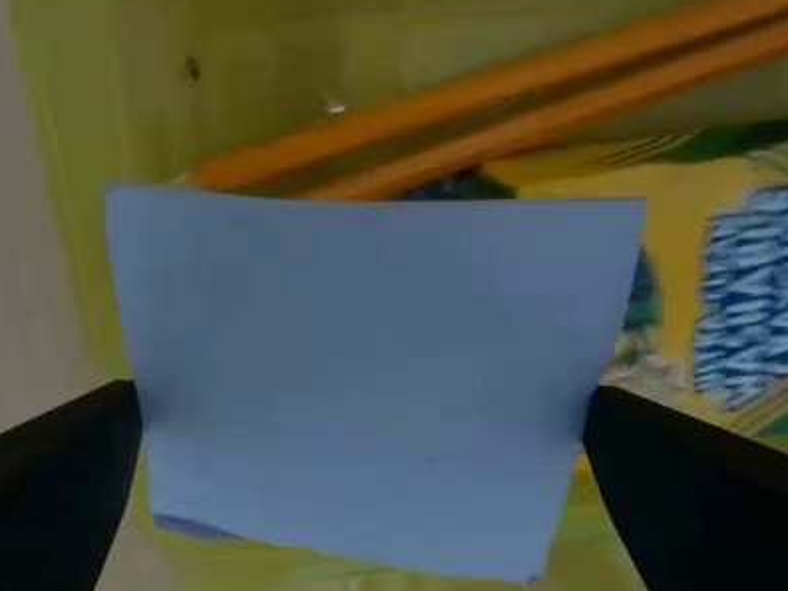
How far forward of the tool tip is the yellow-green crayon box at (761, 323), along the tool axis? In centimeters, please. roughly 4.2 cm
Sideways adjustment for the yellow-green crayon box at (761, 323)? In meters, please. 0.093 m right
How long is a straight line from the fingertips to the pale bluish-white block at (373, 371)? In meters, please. roughly 0.011 m
